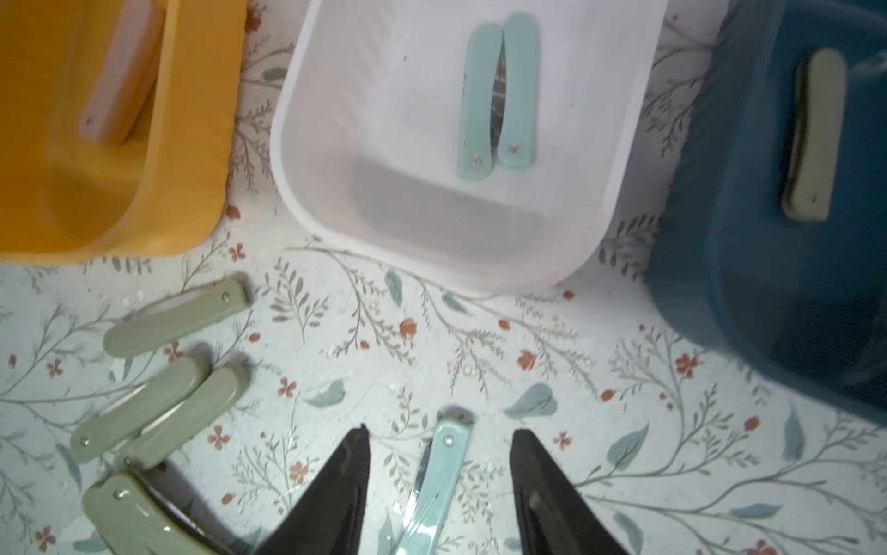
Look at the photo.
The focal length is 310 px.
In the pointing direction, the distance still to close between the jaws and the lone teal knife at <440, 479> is 2.3 in.
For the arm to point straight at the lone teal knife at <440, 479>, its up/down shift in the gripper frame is 4.3 in down.
